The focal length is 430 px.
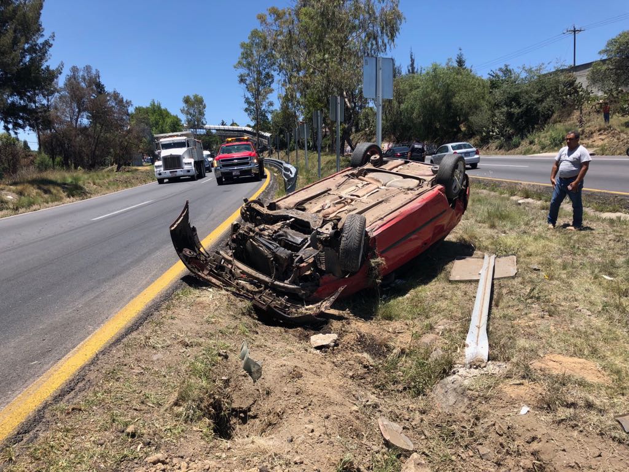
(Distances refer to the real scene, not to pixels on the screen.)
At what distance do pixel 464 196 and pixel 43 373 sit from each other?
225 inches

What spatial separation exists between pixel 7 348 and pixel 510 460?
3.88 metres

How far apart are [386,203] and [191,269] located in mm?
2554

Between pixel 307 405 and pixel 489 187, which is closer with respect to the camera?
pixel 307 405

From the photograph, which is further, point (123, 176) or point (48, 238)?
point (123, 176)

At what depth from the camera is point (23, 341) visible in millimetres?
3734

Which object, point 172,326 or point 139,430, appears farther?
point 172,326

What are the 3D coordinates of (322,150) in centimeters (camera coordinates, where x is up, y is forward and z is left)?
(994, 5038, -89)

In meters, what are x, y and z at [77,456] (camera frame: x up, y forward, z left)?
(-1.11, 2.18, 1.19)

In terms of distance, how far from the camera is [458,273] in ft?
19.3

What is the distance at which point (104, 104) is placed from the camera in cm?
3747

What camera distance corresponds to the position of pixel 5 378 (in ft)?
10.1

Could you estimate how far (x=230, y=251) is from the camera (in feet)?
18.6

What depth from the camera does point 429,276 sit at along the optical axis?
238 inches

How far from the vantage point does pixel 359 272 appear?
191 inches

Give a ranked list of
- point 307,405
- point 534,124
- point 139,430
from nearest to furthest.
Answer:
point 139,430, point 307,405, point 534,124

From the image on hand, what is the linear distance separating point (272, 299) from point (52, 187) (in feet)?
65.6

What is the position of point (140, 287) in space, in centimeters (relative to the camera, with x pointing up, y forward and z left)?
(-60, 509, 204)

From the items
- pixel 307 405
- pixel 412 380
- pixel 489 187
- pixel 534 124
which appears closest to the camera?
pixel 307 405

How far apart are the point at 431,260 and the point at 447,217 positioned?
0.94 meters

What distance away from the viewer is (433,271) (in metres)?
6.23

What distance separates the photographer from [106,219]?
1145 cm

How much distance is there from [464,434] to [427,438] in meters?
0.25
